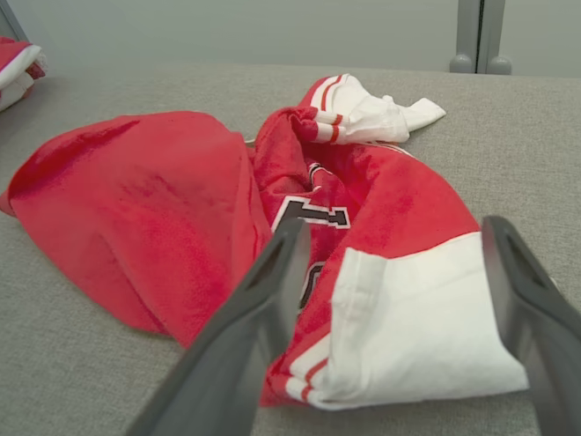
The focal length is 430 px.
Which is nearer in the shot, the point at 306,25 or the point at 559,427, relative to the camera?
the point at 559,427

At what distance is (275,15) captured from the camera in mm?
797

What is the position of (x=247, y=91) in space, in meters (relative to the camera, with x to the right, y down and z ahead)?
(-0.039, -0.121, 0.423)

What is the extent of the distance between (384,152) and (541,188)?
107mm

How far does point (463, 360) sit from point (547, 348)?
8.3 centimetres

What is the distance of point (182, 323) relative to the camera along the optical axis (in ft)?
0.656

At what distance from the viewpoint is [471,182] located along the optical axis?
0.874ft

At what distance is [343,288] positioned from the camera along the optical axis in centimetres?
13.3

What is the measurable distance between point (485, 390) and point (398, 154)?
131 mm

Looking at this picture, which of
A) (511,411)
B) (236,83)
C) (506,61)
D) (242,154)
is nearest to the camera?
(511,411)

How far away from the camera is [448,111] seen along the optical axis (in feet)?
1.103

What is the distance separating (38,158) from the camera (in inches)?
12.30

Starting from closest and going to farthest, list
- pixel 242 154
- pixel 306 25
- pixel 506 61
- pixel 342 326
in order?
pixel 342 326 < pixel 242 154 < pixel 506 61 < pixel 306 25

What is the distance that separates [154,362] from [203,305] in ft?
0.167

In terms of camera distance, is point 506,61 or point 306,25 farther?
point 306,25

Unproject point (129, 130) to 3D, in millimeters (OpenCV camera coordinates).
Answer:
(-105, -59, 312)

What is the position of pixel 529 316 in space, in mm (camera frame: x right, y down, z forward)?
(44, 19, 74)

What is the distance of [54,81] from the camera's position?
1.728ft

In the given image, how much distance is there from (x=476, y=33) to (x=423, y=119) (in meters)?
0.474

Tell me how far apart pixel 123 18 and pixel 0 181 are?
26.77 inches

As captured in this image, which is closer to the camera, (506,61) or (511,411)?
(511,411)

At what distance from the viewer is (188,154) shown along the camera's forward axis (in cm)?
24.8

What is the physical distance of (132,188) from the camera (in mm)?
264
